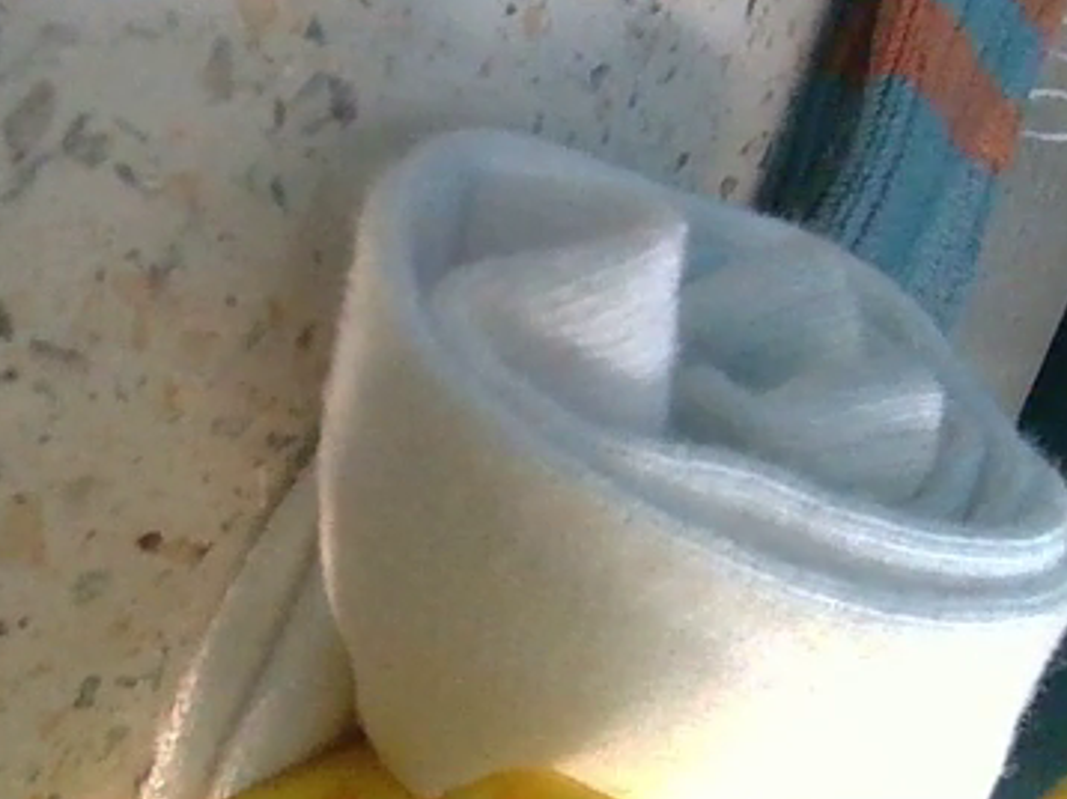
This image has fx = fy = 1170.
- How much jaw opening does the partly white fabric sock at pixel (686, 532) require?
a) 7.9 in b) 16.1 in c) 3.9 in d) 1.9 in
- d)
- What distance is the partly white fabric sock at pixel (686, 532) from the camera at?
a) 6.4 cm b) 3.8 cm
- a)
